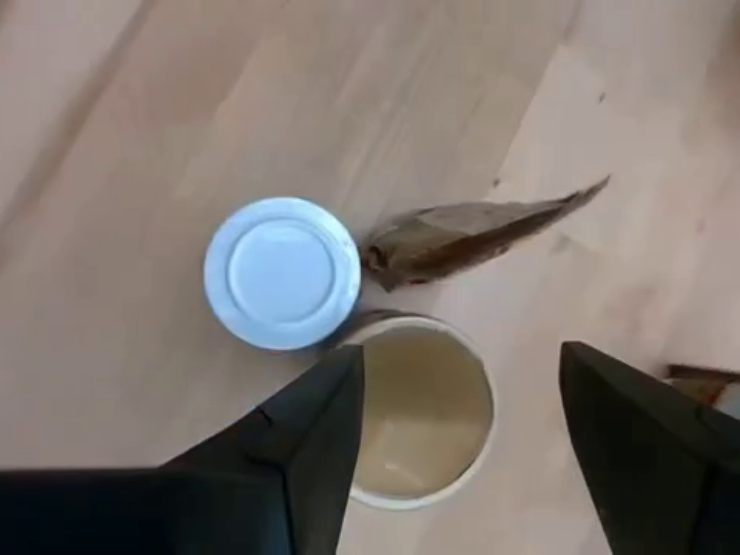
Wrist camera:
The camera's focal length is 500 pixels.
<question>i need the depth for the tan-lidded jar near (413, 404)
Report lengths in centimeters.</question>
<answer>15.2 centimeters</answer>
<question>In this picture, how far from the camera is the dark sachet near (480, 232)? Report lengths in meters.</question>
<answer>0.159 meters</answer>
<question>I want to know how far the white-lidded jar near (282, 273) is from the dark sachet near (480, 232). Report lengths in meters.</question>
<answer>0.063 meters</answer>
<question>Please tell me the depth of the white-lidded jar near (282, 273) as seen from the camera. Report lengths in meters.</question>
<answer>0.145 meters</answer>
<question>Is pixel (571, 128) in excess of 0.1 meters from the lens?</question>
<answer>yep</answer>
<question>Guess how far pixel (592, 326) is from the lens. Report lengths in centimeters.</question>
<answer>27.7 centimeters</answer>
